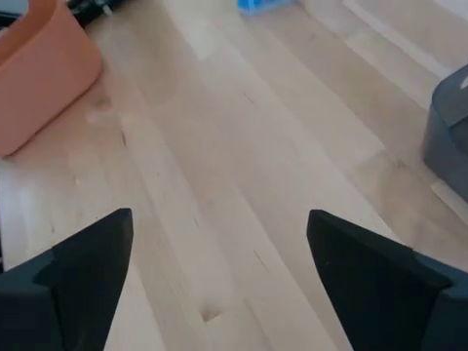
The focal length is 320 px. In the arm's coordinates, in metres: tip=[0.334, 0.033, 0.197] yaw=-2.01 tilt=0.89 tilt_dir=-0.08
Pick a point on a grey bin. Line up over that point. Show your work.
Grey bin: pixel (462, 111)
Going straight down, the gripper lands at: (294, 288)
Error right in the image ~ 0.159 m
Error up in the image ~ 0.136 m
Image right, in the arm's axes = (cos(yaw), sin(yaw)) = (cos(-2.01), sin(-2.01)) = (-0.425, -0.905)
Image up, in the arm's axes = (-sin(yaw), cos(yaw)) = (0.905, -0.425)
Move = error right * image right + error up * image up = 0.159 * (-0.425, -0.905) + 0.136 * (0.905, -0.425) = (0.056, -0.202) m
New position = tip + move = (0.334, 0.033) + (0.056, -0.202) = (0.390, -0.169) m
Distance to move = sqrt(0.056**2 + (-0.202)**2) = 0.210 m
Already lined up (within 0.02 m)? 0.210 >= 0.02, so no
